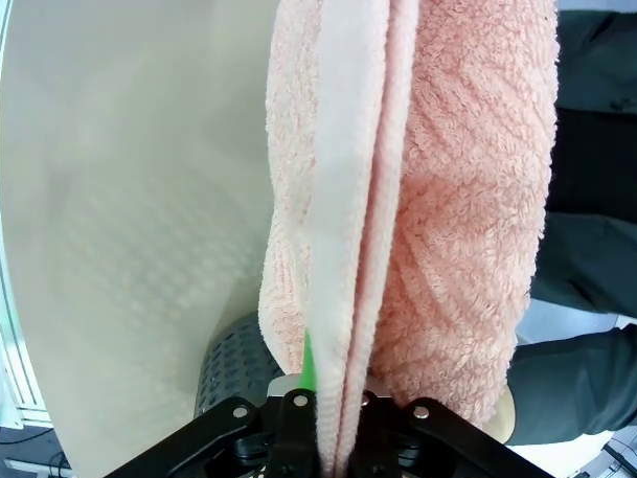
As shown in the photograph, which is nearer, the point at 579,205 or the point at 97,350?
the point at 579,205

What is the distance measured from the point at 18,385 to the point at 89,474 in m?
0.236

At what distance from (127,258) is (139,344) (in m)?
0.115

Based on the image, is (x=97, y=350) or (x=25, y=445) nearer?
(x=97, y=350)

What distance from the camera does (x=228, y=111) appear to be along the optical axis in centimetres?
39.4

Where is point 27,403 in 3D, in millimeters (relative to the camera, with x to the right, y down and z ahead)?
(-570, 317, 535)

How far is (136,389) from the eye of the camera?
1.460 feet

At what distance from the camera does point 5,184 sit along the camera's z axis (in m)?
0.331

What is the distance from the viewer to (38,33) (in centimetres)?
29.8

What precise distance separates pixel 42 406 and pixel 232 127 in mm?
647

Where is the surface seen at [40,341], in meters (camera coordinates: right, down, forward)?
(-0.362, 0.131, 0.387)

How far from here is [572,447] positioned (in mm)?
944

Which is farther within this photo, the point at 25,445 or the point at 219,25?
the point at 25,445

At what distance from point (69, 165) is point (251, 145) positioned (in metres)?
0.211

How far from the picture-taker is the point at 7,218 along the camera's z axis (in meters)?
0.341

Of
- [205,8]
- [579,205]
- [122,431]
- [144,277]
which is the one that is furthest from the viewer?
[122,431]

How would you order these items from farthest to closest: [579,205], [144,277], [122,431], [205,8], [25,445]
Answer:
[25,445] → [122,431] → [144,277] → [205,8] → [579,205]

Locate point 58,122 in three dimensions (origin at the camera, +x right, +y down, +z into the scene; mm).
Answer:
(-288, -131, 337)

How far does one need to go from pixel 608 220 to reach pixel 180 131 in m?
0.444

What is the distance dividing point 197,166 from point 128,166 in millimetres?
79

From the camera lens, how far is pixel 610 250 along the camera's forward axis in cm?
28.6

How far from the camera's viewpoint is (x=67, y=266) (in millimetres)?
380

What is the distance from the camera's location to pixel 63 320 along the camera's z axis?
392 mm
